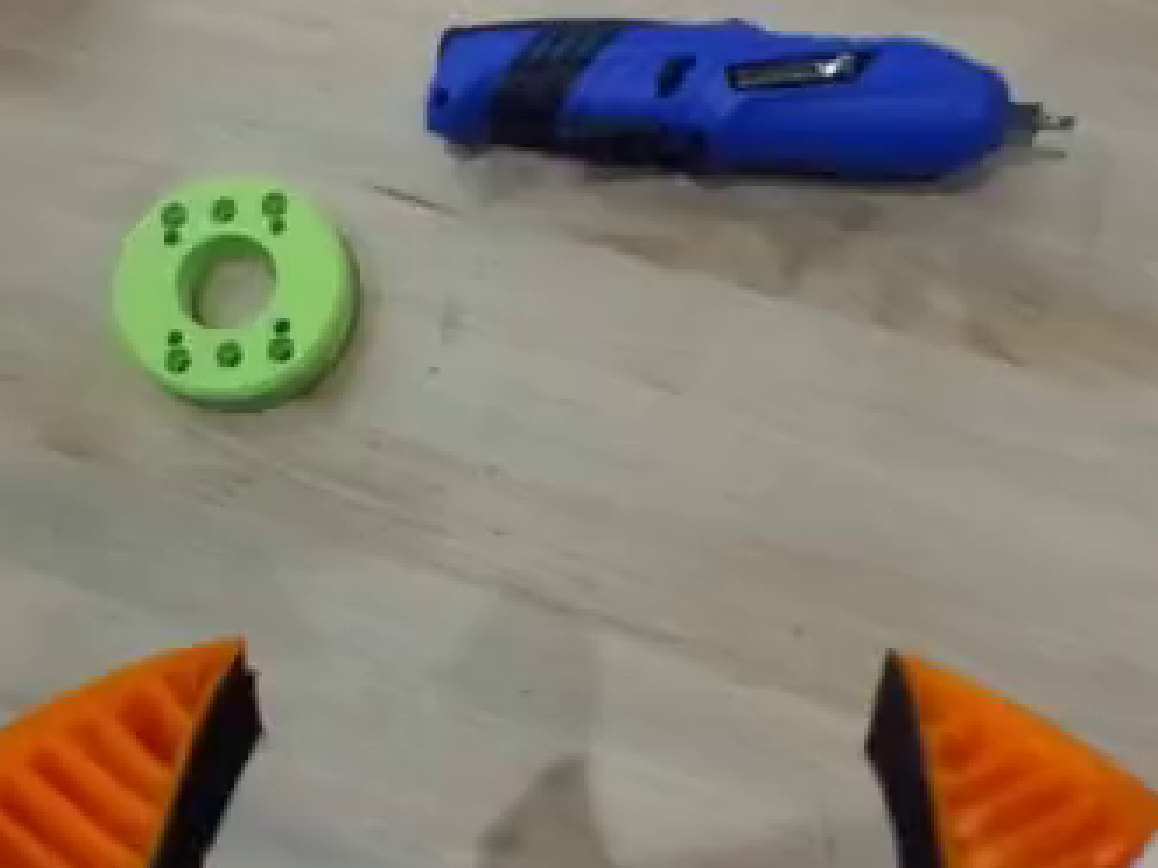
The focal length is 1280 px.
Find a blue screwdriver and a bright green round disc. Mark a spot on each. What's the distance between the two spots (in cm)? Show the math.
Blue screwdriver: pixel (722, 96), depth ~ 44.4 cm
Bright green round disc: pixel (257, 362), depth ~ 46.7 cm
Offset across the image ~ 18.8 cm
Depth offset = 46.7 - 44.4 = 2.3 cm
Total distance = sqrt(offset across the image**2 + depth offset**2) = sqrt(18.8**2 + 2.3**2) = 18.9 cm
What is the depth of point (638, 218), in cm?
48.4
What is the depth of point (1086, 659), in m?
0.438
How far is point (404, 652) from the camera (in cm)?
46.3
